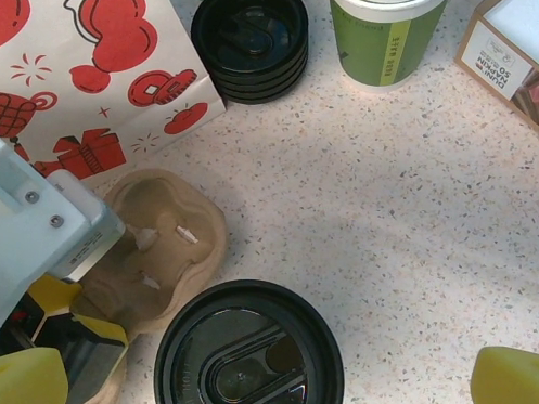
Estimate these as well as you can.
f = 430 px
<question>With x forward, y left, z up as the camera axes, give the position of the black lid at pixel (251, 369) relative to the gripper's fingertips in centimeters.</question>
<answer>(9.2, 0.6, -3.5)</answer>
